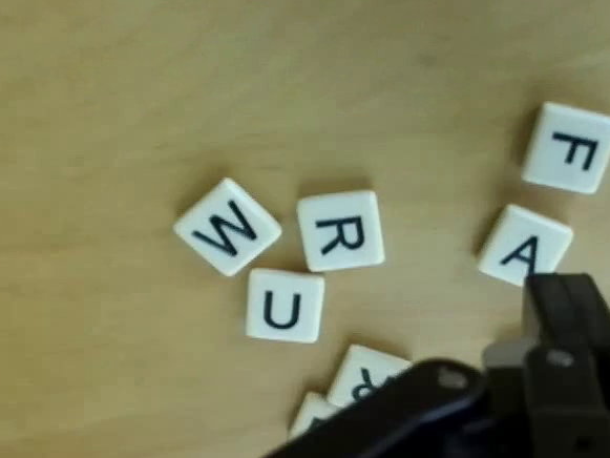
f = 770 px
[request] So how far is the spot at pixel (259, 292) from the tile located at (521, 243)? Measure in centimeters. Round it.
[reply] around 7 centimeters
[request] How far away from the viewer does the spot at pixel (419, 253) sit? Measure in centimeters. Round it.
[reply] around 19 centimeters
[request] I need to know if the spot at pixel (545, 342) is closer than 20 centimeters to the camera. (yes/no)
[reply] yes
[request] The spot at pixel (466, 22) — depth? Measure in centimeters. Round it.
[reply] around 16 centimeters
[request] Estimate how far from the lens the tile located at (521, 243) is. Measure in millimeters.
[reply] around 183 millimeters
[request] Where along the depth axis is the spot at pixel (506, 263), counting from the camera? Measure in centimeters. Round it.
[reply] around 19 centimeters
